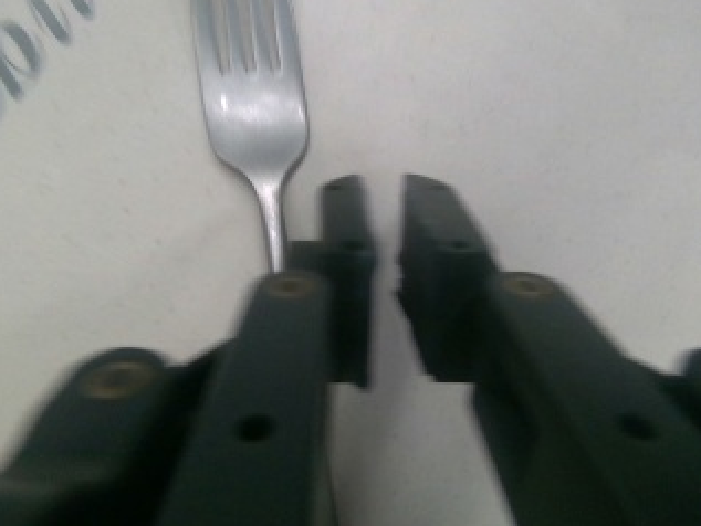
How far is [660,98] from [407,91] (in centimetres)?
7.5

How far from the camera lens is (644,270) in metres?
0.13

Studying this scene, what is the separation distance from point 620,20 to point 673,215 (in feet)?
0.19

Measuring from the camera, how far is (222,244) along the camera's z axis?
111mm

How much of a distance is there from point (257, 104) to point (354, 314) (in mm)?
58

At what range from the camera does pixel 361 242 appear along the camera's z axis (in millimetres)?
86

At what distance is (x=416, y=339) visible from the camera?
9.5 cm

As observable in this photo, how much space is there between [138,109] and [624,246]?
0.13 meters

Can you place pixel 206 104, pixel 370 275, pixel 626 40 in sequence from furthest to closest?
pixel 626 40, pixel 206 104, pixel 370 275

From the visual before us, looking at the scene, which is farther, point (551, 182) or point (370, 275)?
point (551, 182)

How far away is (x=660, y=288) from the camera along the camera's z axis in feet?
0.44

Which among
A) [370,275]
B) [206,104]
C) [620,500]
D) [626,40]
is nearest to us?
[620,500]

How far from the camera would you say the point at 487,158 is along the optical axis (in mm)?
125

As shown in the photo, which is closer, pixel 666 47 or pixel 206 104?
pixel 206 104

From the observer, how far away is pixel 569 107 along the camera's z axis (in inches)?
5.11

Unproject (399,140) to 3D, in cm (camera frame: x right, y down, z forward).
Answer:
(1.2, -3.1, 12.0)

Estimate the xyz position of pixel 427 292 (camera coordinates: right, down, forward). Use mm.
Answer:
(14, 5, 86)

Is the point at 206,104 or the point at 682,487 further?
the point at 206,104

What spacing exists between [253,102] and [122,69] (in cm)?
3.0

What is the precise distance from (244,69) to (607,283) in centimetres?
11.0

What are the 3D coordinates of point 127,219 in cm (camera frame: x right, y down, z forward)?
(-5.0, -1.0, 10.8)

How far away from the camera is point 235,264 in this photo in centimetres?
11.2

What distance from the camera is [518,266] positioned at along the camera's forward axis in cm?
12.6
